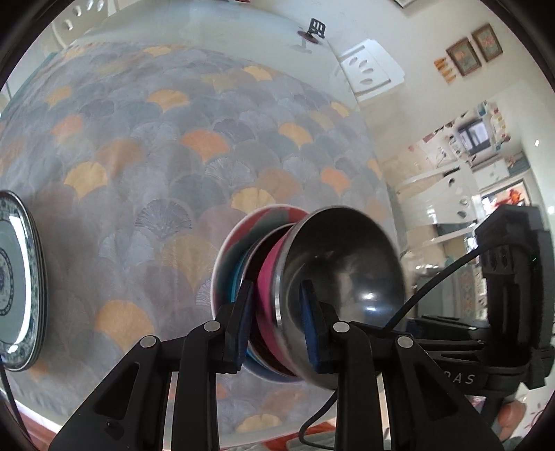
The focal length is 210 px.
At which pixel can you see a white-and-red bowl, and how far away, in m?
[225,250], 0.126 m

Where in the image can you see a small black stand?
(317, 29)

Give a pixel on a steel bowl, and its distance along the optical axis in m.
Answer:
(347, 273), 0.175 m

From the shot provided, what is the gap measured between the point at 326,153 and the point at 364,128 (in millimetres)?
195

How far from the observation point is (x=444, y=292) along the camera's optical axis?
1.30 metres

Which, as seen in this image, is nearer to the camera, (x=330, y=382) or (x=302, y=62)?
(x=330, y=382)

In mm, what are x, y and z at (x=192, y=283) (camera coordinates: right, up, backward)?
(-74, -46, -179)

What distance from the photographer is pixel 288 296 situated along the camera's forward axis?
14.8 cm

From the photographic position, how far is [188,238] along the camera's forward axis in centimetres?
18.8

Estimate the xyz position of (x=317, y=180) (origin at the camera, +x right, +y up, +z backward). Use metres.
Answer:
(0.060, 0.071, -0.291)

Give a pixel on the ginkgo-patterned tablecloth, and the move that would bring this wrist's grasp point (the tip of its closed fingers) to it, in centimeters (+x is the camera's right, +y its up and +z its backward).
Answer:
[156,156], offset (-12.6, 11.5, -6.1)

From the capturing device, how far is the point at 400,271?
0.15 metres

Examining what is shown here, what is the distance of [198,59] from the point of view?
0.26 meters

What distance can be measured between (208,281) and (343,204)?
218 millimetres

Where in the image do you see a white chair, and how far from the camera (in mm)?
[451, 194], 802 mm

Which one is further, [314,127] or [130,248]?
[314,127]

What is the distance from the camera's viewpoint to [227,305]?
3.84 inches

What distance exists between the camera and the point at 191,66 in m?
0.24

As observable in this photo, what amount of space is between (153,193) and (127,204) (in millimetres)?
28

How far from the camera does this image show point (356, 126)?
1.322 feet

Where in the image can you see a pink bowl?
(269, 273)

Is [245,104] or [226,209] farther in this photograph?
[245,104]

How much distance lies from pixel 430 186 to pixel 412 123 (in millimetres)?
590
